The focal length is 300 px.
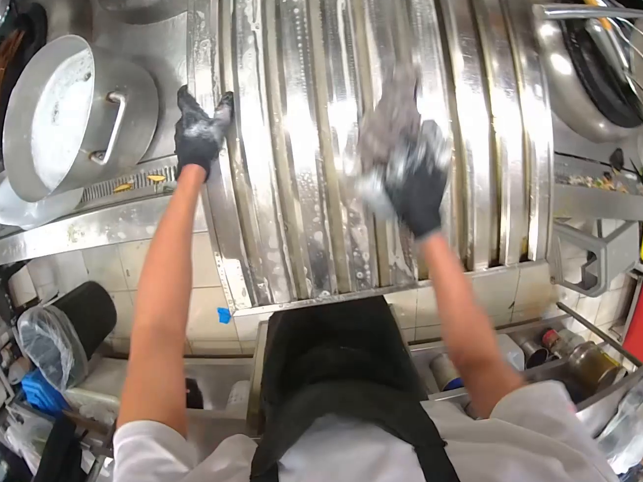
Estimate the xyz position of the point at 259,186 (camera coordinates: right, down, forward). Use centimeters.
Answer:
(-10.0, -8.6, 47.2)

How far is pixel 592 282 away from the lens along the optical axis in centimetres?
111.3

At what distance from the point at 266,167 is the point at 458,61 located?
38.0 cm

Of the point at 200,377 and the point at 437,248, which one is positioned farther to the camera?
the point at 200,377

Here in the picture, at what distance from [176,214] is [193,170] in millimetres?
72

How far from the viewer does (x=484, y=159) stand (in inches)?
18.06

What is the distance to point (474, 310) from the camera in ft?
1.22

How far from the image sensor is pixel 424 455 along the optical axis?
201mm

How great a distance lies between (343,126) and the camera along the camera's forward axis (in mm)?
448

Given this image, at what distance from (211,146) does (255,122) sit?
0.08m

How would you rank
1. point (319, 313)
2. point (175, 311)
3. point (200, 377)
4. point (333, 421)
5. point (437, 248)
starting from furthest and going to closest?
point (200, 377), point (319, 313), point (437, 248), point (175, 311), point (333, 421)

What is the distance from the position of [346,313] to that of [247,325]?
0.89 metres

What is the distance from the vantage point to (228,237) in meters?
0.50

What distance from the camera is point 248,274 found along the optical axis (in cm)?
52.0

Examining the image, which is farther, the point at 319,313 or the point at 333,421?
the point at 319,313

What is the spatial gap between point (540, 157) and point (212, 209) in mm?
609

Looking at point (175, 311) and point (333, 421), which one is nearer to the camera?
point (333, 421)

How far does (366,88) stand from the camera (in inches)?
17.48

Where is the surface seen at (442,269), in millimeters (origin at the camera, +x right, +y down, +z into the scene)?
(169, 40, 398)

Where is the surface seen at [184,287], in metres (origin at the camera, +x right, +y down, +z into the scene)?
(-0.164, 0.052, 0.331)

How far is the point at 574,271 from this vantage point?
4.573ft

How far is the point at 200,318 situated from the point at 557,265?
2.04m

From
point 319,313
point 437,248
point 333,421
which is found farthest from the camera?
point 319,313
